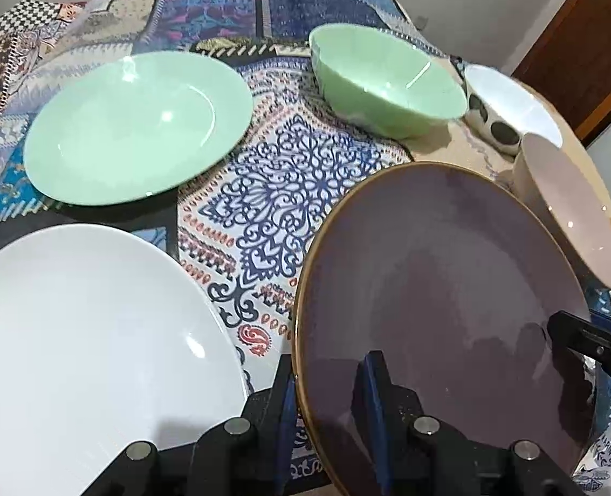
Q1. purple plate visible?
A1. Yes.

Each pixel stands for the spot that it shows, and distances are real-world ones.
Q2. Report the point-to-point distance between pixel (x=62, y=397) and pixel (x=123, y=275).
A2. 0.072 meters.

Q3. Depth estimate for the white plate located at (x=75, y=378), please.
A3. 0.126 meters.

Q4. Pixel (x=435, y=110) vs pixel (x=124, y=165), which is nearer the lens?
A4. Pixel (x=124, y=165).

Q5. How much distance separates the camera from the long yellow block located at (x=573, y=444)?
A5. Not in frame.

